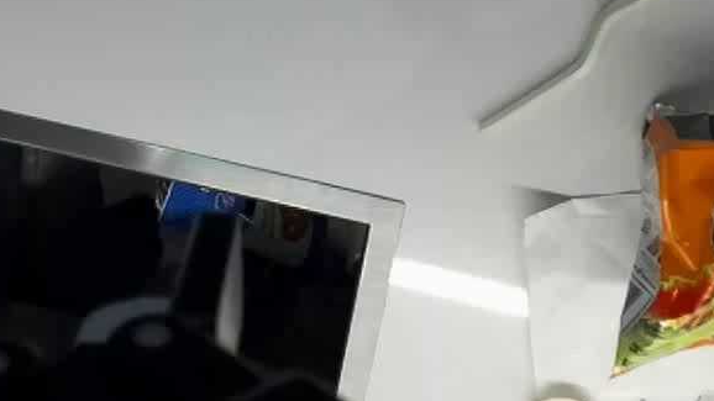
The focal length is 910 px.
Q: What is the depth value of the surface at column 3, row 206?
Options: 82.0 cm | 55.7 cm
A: 55.7 cm
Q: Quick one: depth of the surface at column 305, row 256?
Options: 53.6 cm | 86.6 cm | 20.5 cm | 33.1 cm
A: 53.6 cm
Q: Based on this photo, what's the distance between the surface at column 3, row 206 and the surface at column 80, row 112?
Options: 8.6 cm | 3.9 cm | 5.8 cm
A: 8.6 cm
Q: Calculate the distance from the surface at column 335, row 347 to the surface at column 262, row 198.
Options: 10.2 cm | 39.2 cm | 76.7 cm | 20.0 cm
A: 10.2 cm
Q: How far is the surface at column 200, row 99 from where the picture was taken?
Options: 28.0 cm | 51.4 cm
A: 51.4 cm
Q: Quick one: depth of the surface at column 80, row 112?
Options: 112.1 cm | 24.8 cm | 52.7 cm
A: 52.7 cm
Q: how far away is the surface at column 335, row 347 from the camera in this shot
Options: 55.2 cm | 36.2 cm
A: 55.2 cm
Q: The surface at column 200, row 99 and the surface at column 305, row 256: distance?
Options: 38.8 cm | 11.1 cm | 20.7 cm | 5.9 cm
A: 11.1 cm
